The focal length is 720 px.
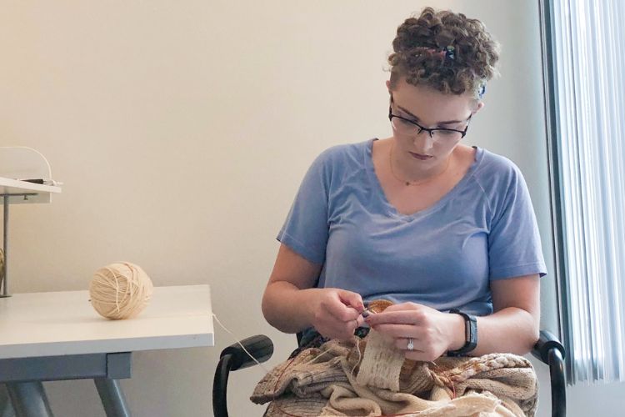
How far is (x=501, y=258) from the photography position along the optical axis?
133 cm

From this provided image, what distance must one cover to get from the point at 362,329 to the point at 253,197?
70cm

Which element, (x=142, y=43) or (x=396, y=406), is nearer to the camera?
(x=396, y=406)

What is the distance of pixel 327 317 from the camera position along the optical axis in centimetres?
116

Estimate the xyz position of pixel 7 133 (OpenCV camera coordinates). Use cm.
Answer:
(-76, -19, 179)

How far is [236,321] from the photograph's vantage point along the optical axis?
6.07 feet

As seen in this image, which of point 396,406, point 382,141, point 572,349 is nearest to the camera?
point 396,406

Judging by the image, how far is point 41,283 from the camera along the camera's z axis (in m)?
1.80

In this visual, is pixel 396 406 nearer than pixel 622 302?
Yes

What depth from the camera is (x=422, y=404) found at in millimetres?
1020

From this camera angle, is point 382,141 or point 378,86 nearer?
point 382,141

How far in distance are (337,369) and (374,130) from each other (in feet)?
2.87

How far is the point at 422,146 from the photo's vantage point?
125 centimetres

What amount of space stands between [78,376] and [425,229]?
64cm

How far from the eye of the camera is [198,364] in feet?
6.04

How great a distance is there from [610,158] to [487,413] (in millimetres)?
906

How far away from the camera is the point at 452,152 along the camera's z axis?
1.41 metres

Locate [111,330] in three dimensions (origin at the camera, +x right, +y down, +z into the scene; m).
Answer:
(-0.32, 0.19, 1.13)

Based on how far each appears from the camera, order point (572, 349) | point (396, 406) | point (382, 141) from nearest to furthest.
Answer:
1. point (396, 406)
2. point (382, 141)
3. point (572, 349)

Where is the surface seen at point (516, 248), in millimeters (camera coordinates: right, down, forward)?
(374, 73, 1318)

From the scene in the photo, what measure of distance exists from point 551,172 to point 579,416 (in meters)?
0.65

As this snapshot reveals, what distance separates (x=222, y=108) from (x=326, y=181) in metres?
0.52

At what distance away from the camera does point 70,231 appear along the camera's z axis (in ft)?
5.93
